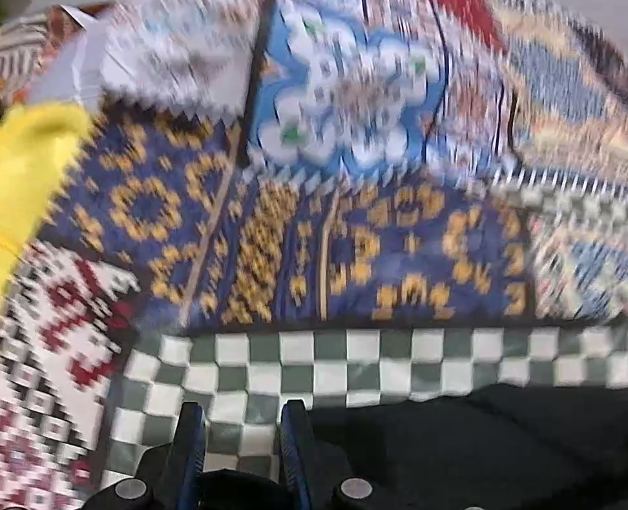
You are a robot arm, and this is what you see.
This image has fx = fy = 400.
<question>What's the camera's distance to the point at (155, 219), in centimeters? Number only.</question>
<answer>21.0</answer>
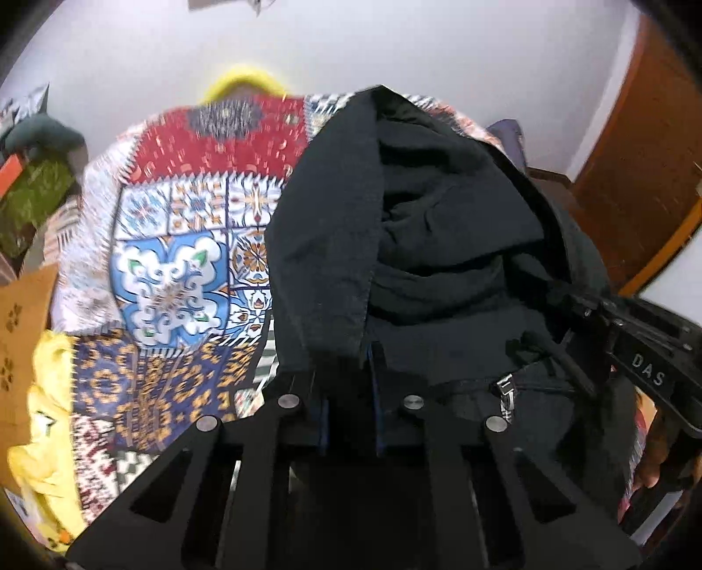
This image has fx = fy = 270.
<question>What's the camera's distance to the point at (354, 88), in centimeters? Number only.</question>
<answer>88.5</answer>
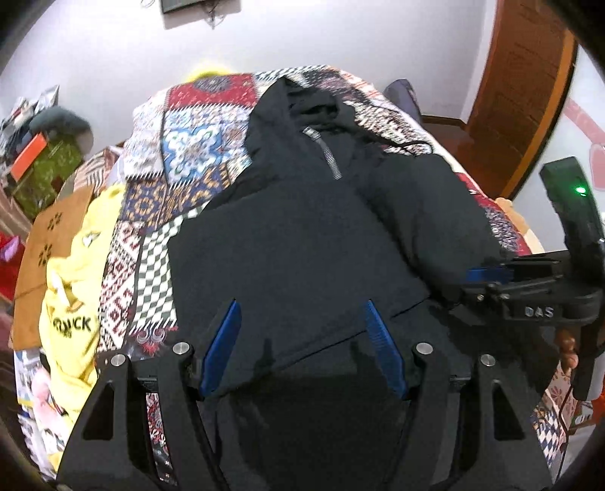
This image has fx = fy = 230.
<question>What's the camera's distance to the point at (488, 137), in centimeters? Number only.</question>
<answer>131.3</answer>
